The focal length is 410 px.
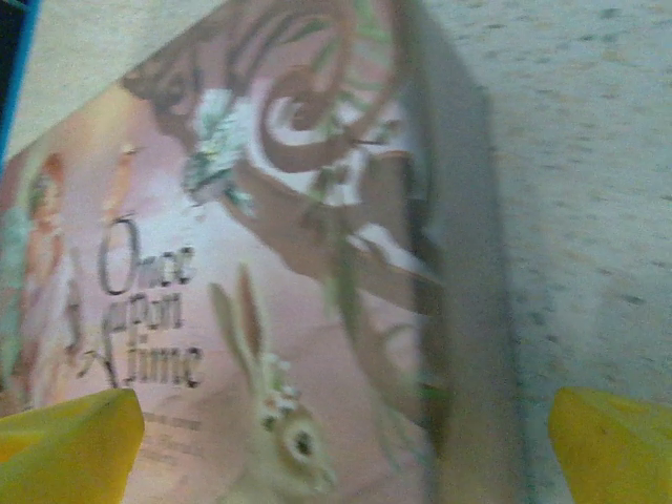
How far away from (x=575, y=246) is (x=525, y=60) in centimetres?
7.2

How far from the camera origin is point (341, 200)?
0.087 metres

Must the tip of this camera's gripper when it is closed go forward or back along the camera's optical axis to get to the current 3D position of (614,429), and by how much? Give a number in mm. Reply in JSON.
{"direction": "back", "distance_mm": 20}

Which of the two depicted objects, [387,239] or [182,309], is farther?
[182,309]

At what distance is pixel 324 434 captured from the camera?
83mm

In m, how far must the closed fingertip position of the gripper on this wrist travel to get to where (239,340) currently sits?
0.030

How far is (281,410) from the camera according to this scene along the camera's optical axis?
0.297ft

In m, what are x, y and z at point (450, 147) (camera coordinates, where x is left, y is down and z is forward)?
(-0.029, -0.028, 0.105)

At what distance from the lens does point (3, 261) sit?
0.666ft

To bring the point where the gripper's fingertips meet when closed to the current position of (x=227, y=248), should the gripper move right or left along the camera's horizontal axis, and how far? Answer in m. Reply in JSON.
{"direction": "left", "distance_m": 0.030}

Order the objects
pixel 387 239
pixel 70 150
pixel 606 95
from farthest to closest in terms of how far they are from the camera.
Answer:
pixel 70 150
pixel 606 95
pixel 387 239

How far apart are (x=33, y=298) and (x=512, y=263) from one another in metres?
0.199

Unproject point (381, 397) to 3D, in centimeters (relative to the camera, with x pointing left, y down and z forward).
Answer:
(-0.8, 2.6, 7.7)

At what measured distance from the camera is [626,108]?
5.16 inches

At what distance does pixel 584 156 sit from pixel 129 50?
0.351 meters

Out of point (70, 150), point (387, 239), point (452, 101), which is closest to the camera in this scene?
point (387, 239)

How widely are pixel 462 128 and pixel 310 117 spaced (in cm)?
4.9

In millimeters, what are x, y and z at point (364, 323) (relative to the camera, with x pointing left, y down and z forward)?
(-5, 13, 81)

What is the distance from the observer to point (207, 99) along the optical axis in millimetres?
119

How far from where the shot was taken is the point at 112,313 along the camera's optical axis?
5.40 inches

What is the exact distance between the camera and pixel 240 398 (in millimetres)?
98

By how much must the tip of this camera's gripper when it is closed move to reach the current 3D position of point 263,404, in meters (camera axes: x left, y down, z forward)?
(0.018, -0.001, 0.001)

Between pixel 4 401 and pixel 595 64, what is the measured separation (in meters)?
0.274

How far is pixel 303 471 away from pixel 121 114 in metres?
0.137

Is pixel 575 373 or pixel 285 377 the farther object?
pixel 575 373

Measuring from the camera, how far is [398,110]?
0.082 m

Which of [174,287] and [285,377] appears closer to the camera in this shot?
[285,377]
